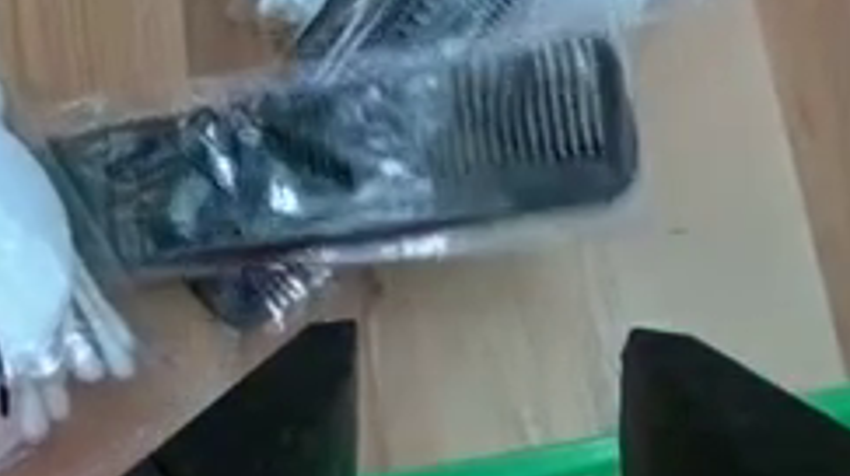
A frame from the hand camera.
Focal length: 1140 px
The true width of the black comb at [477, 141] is 3.4 centimetres.
